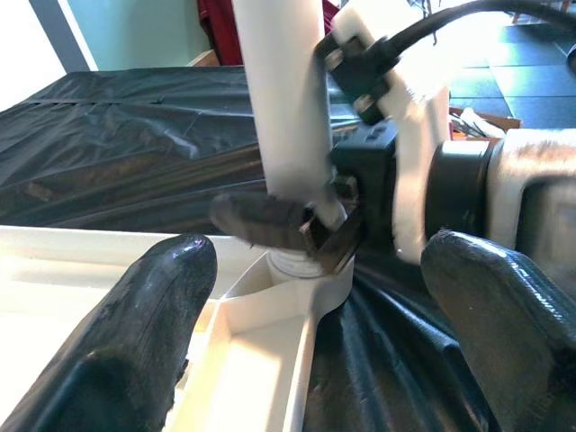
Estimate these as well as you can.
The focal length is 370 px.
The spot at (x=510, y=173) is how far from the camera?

121 millimeters

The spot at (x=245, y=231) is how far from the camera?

164 millimeters

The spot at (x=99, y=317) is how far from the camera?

62 millimeters

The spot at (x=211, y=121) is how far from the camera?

500 millimeters

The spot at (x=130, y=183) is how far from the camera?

405 millimeters

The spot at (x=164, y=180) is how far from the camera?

398 millimeters

